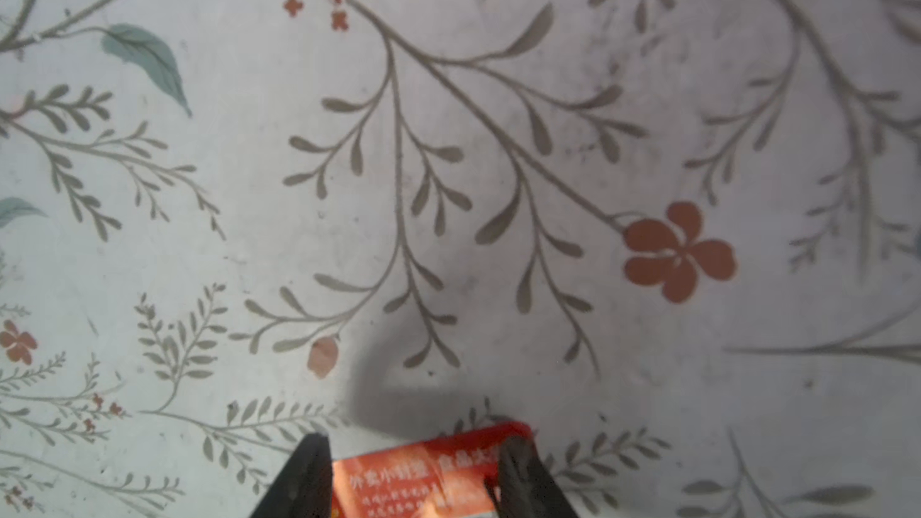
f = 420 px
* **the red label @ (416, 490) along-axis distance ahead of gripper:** 0.5 cm.
